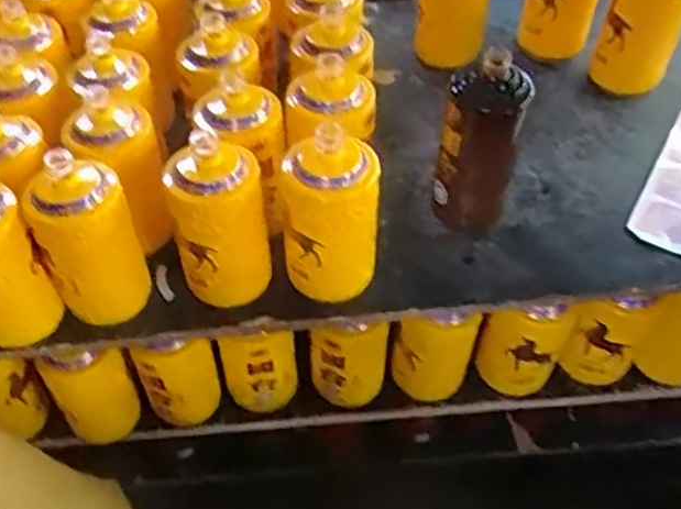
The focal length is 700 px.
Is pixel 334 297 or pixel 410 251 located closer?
pixel 334 297

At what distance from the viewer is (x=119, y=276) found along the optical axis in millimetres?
663

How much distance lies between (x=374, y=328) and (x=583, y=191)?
308 millimetres

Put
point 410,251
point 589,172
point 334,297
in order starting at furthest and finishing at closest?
1. point 589,172
2. point 410,251
3. point 334,297

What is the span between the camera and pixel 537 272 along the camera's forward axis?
773mm

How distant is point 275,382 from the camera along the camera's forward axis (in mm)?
818

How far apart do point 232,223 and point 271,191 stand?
0.11 metres

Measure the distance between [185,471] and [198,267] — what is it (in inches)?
17.94

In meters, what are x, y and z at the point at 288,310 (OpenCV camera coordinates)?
(-0.055, 0.060, 0.739)

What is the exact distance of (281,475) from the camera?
3.224ft

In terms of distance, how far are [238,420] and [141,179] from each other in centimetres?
32.0

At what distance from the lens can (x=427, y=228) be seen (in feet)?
2.66

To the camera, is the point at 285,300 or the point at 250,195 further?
the point at 285,300

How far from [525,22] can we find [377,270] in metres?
0.48

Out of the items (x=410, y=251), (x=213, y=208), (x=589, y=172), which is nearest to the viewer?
(x=213, y=208)

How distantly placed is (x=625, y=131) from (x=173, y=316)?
624mm

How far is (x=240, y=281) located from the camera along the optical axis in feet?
2.23

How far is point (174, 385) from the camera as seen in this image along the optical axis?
2.546ft

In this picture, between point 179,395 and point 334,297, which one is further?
point 179,395

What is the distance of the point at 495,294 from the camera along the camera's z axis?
0.74m

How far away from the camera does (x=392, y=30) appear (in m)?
1.05

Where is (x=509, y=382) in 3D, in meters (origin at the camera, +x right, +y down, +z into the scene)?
(0.207, 0.157, 0.873)

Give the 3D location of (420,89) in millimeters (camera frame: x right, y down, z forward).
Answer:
(109, -226, 993)
